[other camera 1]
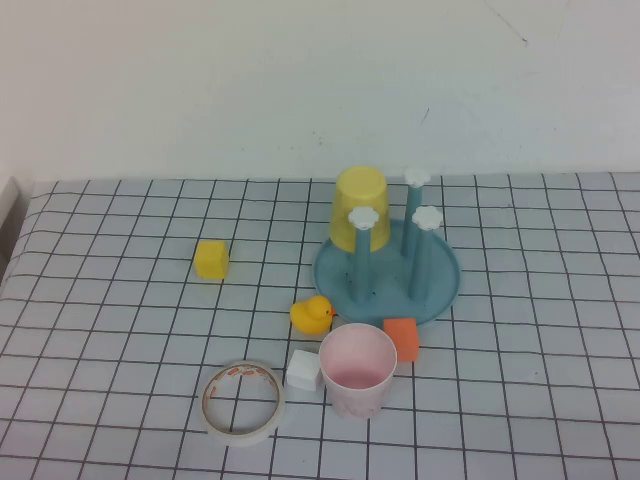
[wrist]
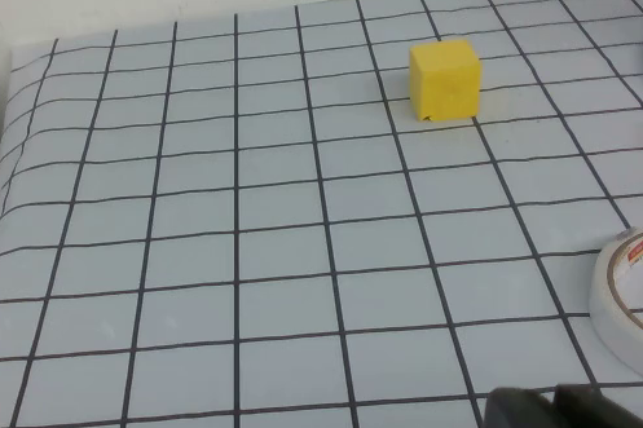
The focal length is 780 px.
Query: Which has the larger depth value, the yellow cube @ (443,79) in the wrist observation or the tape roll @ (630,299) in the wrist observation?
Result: the yellow cube
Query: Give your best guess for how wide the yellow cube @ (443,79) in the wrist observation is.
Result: 41 millimetres
